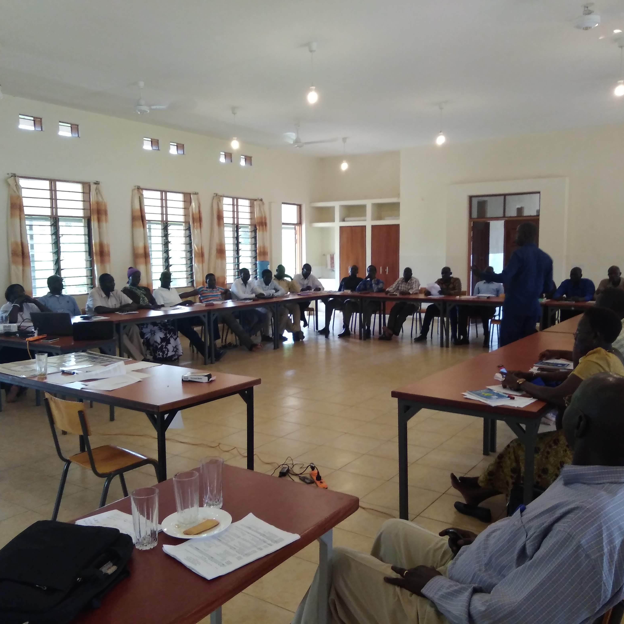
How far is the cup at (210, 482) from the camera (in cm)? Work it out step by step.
Endpoints: (212, 456), (211, 507)
Actual size ≈ 14.6 cm
Size in pixels = √((212 - 211)² + (507 - 456)²) = 51 px
Focal length ≈ 670 px
Distance = focal length · actual size / size in pixels = 670 · 14.6 / 51 = 191.8 cm
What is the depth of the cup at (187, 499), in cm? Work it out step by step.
Endpoints: (186, 471), (185, 528)
Actual size ≈ 16.1 cm
Size in pixels = √((186 - 185)² + (528 - 471)²) = 57 px
Distance = focal length · actual size / size in pixels = 670 · 16.1 / 57 = 189.2 cm
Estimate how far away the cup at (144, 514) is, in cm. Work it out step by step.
Endpoints: (144, 487), (144, 549)
Actual size ≈ 15.4 cm
Size in pixels = 549 - 487 = 62 px
Distance = focal length · actual size / size in pixels = 670 · 15.4 / 62 = 166.4 cm
